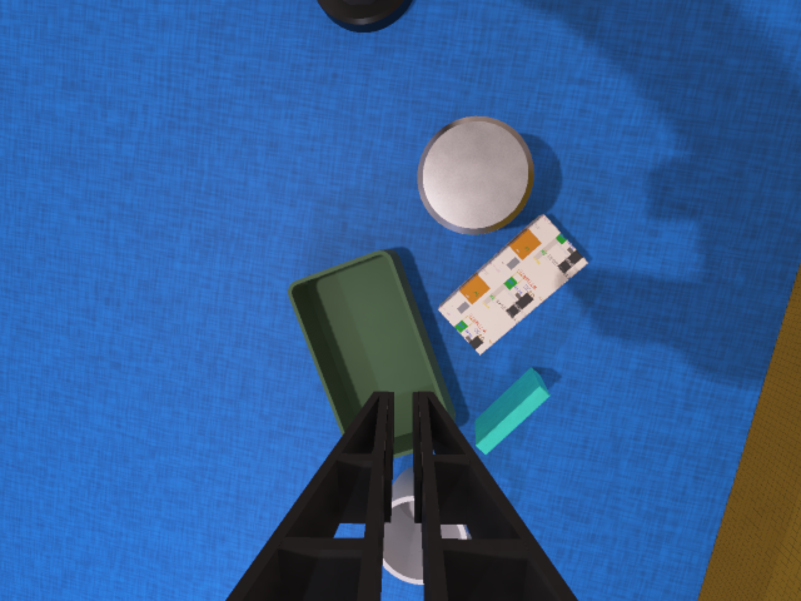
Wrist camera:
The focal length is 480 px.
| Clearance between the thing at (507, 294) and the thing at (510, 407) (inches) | 1.7 |
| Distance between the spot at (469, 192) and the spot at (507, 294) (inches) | 4.4 |
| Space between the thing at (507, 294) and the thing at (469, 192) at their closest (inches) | 0.6 |
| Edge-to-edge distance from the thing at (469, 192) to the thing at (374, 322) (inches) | 1.9 |
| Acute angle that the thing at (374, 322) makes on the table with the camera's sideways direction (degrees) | 70 |
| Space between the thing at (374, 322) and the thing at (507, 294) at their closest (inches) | 0.8 |
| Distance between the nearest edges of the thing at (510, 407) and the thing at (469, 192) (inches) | 4.9 |
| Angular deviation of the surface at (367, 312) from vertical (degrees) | 90 |
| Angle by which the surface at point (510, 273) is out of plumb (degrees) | 90 |
